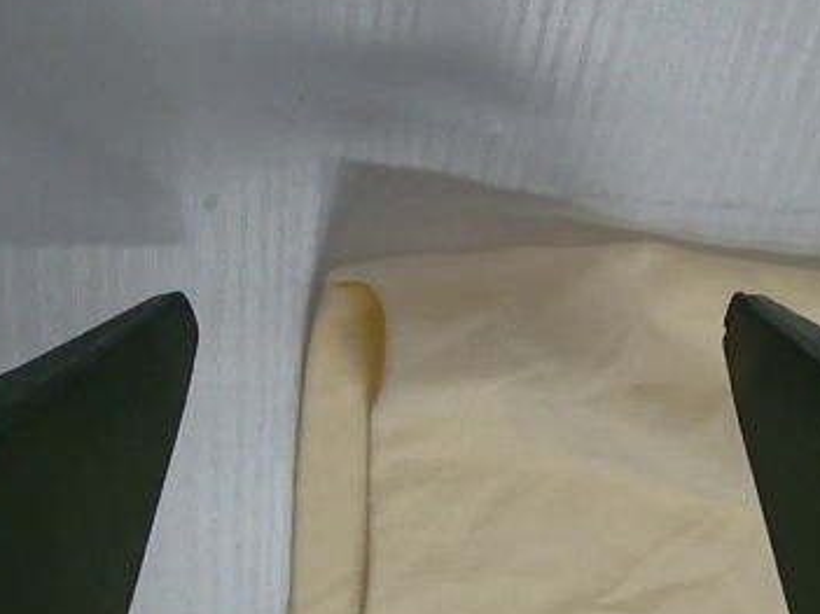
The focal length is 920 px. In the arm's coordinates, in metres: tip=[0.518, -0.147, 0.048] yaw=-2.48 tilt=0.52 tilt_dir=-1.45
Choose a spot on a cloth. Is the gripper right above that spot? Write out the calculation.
Cloth: pixel (536, 568)
Where the gripper would land: (415, 237)
Error right in the picture ≈ 0.026 m
Error up in the picture ≈ -0.092 m
Picture right, in the arm's axes = (cos(yaw), sin(yaw)) = (cos(-2.48), sin(-2.48)) = (-0.789, -0.614)
Picture up, in the arm's axes = (-sin(yaw), cos(yaw)) = (0.614, -0.789)
Move = error right × picture right + error up × picture up = 0.026 × (-0.789, -0.614) + (-0.092) × (0.614, -0.789) = (-0.077, 0.057) m
Target = tip + move = (0.518, -0.147) + (-0.077, 0.057) = (0.441, -0.090) m
Distance to move = √((-0.077)² + 0.057²) = 0.096 m
Lined up (within 0.02 m)? 0.096 ≥ 0.02, so no
